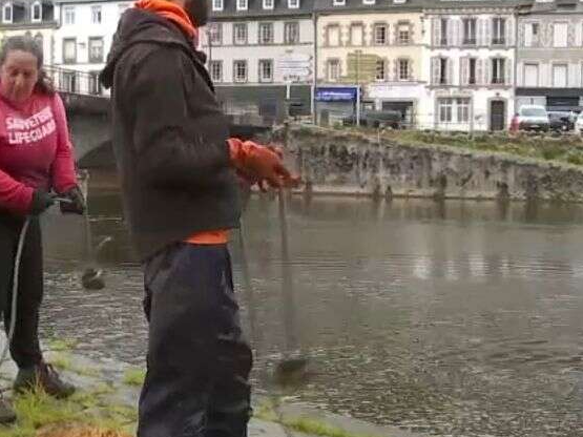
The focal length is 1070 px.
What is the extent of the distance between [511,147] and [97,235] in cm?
2518

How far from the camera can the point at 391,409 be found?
8915mm

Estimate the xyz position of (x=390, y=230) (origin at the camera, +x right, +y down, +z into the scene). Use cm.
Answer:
(263, 33, 2948)

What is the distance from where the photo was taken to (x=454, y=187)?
45.4 meters

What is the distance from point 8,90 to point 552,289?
541 inches

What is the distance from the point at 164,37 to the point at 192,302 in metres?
0.88

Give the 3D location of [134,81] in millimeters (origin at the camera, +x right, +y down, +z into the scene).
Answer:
(-512, -449, 3485)

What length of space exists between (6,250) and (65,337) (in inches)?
242

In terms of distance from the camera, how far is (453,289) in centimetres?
1695

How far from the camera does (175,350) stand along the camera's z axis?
140 inches

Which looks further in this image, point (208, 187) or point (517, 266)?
point (517, 266)

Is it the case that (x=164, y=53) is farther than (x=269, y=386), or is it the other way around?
(x=269, y=386)

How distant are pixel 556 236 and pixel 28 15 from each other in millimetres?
47896

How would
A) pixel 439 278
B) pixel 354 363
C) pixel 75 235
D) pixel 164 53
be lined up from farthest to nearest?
1. pixel 75 235
2. pixel 439 278
3. pixel 354 363
4. pixel 164 53

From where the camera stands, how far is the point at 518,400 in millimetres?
9391

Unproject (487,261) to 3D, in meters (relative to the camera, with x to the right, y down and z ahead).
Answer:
(3.81, 0.84, 21.60)

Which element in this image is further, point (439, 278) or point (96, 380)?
point (439, 278)

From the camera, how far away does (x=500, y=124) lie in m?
62.7

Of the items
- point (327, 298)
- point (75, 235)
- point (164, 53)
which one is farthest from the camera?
point (75, 235)

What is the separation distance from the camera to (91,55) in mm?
65047

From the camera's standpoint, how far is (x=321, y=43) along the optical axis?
63.3 metres

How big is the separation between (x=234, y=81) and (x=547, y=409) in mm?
57121

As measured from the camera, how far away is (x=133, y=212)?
3683 mm
